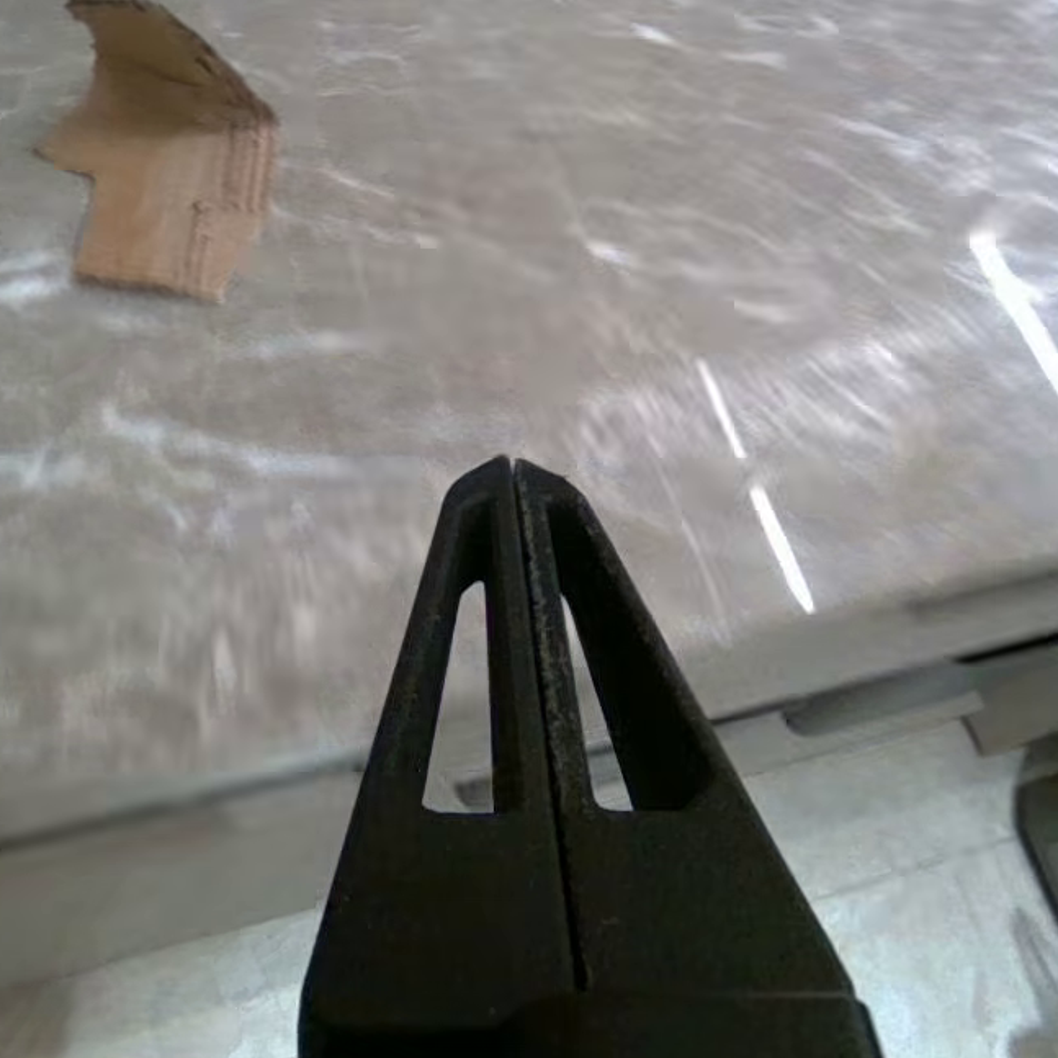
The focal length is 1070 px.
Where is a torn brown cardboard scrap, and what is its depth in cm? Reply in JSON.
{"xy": [169, 128], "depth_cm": 32.6}
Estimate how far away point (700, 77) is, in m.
0.377
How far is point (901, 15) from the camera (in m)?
0.411
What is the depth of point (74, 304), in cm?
29.2
